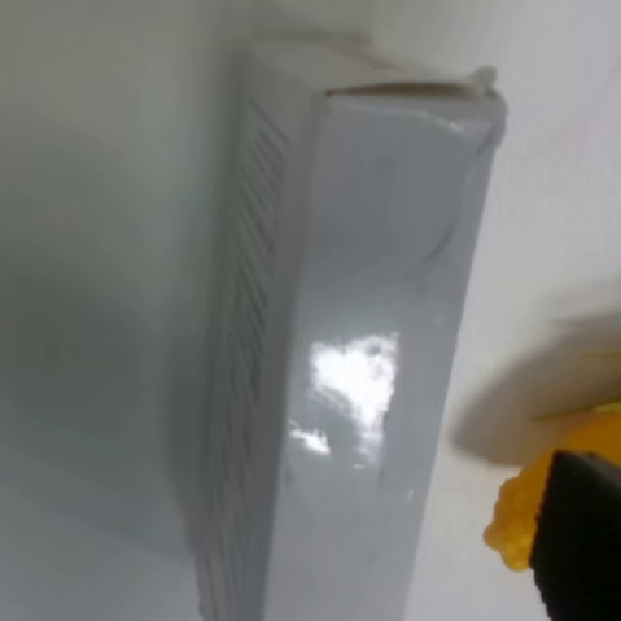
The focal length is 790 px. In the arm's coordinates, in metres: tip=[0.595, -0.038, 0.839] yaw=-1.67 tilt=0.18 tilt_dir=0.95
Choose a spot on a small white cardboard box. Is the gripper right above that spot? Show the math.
Small white cardboard box: pixel (366, 154)
Spot straight below the gripper: (243, 416)
Offset right in the image ≈ 0.018 m
Offset up in the image ≈ 0.051 m
Image right, in the arm's axes = (cos(yaw), sin(yaw)) = (cos(-1.67), sin(-1.67)) = (-0.099, -0.995)
Image up, in the arm's axes = (-sin(yaw), cos(yaw)) = (0.995, -0.099)
Move = offset right × image right + offset up × image up = 0.018 × (-0.099, -0.995) + 0.051 × (0.995, -0.099) = (0.049, -0.023) m
Target = tip + move = (0.595, -0.038) + (0.049, -0.023) = (0.644, -0.061) m
Distance to move = √(0.049² + (-0.023)²) = 0.054 m
Lined up (within 0.02 m)? 0.054 ≥ 0.02, so no
